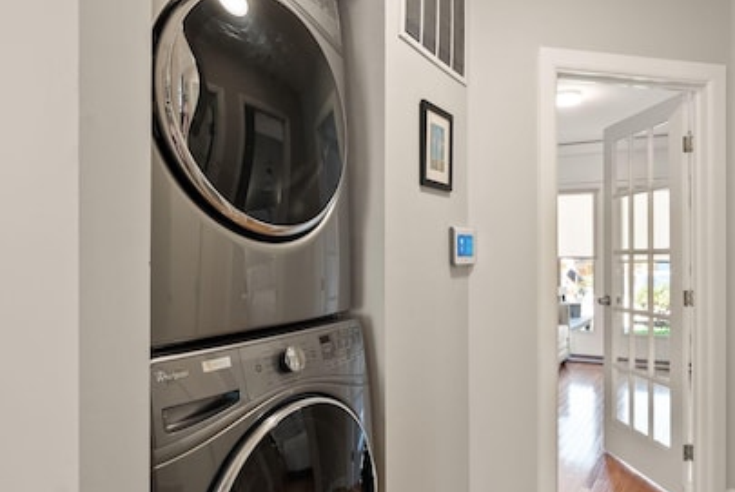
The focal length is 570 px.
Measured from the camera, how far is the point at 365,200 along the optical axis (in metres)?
1.66

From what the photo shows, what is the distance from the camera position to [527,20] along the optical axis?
2.35m

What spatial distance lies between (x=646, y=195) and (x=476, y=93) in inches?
47.0

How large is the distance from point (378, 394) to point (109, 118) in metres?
1.06

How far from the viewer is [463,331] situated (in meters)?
2.21

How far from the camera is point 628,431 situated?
297 centimetres

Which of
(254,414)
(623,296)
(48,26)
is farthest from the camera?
(623,296)

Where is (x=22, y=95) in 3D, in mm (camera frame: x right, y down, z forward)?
(-441, -195, 819)

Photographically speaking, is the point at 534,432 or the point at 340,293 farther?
the point at 534,432

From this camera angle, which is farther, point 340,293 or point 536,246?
point 536,246

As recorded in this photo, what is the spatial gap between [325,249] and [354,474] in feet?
1.81

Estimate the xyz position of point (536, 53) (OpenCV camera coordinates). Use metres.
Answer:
(0.72, -0.82, 2.35)

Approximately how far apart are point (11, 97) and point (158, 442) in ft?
1.72

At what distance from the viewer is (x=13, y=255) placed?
825mm

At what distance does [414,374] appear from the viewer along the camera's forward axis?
5.91 feet

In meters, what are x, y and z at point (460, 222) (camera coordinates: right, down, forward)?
(0.37, -0.09, 2.20)

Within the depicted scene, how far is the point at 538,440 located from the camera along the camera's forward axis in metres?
2.30

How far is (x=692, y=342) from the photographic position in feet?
8.04

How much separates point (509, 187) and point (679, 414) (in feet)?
4.60

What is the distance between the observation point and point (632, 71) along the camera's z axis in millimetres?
2383

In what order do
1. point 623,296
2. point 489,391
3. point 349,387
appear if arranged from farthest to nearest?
point 623,296
point 489,391
point 349,387

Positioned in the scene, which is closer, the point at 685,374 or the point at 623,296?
the point at 685,374

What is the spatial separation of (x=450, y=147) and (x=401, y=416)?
38.2 inches
